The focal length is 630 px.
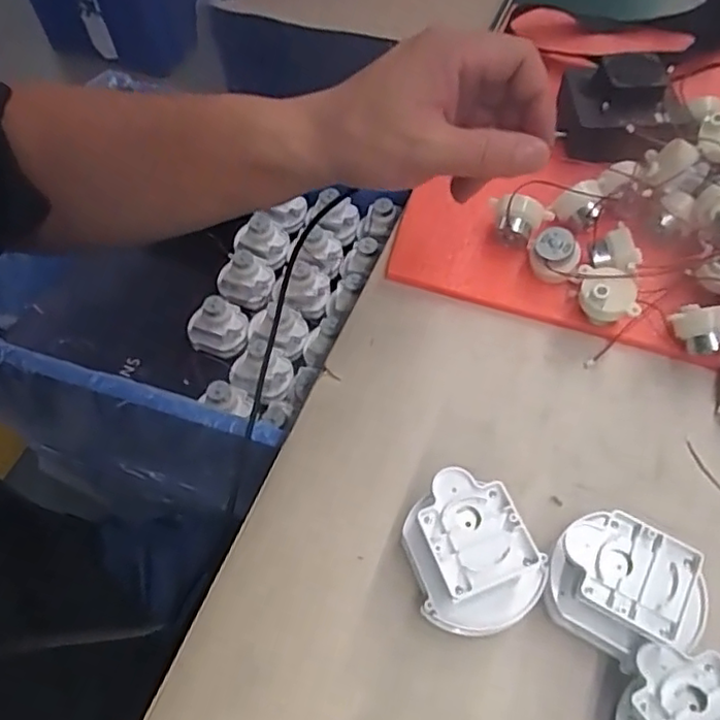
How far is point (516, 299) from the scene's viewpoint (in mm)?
407

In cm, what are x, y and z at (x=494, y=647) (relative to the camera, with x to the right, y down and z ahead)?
(6.5, 13.8, 30.3)

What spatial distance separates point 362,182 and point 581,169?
196mm

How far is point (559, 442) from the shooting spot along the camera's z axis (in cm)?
35.7

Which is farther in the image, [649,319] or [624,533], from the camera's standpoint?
[649,319]

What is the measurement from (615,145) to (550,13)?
0.18 meters

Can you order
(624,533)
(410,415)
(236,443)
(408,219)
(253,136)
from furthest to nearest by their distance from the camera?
(236,443)
(408,219)
(410,415)
(253,136)
(624,533)

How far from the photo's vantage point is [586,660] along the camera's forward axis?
11.83 inches

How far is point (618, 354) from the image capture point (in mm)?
393

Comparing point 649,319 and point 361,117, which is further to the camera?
point 649,319

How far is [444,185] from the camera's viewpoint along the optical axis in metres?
0.45

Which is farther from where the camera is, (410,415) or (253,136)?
(410,415)

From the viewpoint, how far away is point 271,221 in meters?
0.80

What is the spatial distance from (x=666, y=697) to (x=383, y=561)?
13.8 centimetres

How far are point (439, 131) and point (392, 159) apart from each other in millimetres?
26

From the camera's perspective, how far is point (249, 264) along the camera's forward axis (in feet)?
2.46

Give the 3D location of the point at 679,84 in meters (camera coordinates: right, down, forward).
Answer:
(0.239, -0.206, 0.471)

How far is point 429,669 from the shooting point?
301 mm

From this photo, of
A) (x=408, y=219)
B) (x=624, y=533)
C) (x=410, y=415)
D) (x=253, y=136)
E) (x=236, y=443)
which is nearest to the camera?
(x=624, y=533)

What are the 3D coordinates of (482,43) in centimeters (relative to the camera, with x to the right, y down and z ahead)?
(6.0, -15.4, 30.7)

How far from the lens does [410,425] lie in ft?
1.22

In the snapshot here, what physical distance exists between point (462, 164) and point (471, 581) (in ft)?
0.64

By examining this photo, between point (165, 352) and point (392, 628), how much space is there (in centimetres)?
53.8
